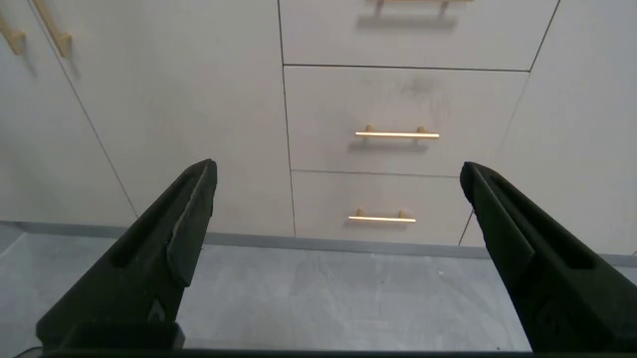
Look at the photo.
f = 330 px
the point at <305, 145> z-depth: 65.1 cm
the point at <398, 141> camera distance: 63.4 cm
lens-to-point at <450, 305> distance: 72.9 cm
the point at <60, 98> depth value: 62.4 cm
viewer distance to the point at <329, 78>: 55.4 cm
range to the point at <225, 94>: 58.7 cm
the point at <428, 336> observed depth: 68.6 cm
